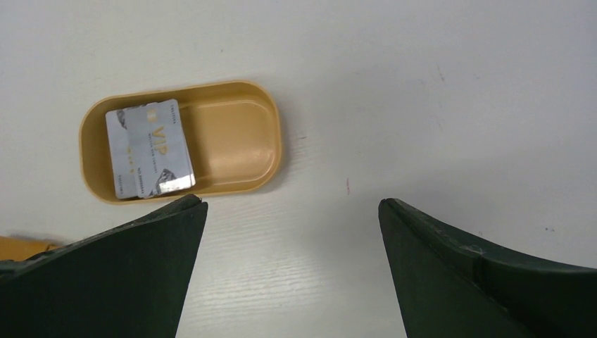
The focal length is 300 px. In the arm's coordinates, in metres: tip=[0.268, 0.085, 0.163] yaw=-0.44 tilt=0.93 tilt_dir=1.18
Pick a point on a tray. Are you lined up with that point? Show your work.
Tray: at (229, 109)
Where the gripper would land if lowered vertically: (304, 194)
Offset right in the picture ≈ -0.077 m
Offset up in the picture ≈ 0.086 m
Picture right, in the arm's axes = (cos(yaw), sin(yaw)) = (cos(-0.44), sin(-0.44)) = (0.905, -0.426)
Picture up, in the arm's axes = (-sin(yaw), cos(yaw)) = (0.426, 0.905)
Move = offset right × picture right + offset up × picture up = -0.077 × (0.905, -0.426) + 0.086 × (0.426, 0.905) = (-0.033, 0.111) m
New position = tip + move = (0.268, 0.085) + (-0.033, 0.111) = (0.235, 0.196) m
Distance to move = √((-0.033)² + 0.111²) = 0.116 m
Lined up (within 0.02 m)? 0.116 ≥ 0.02, so no
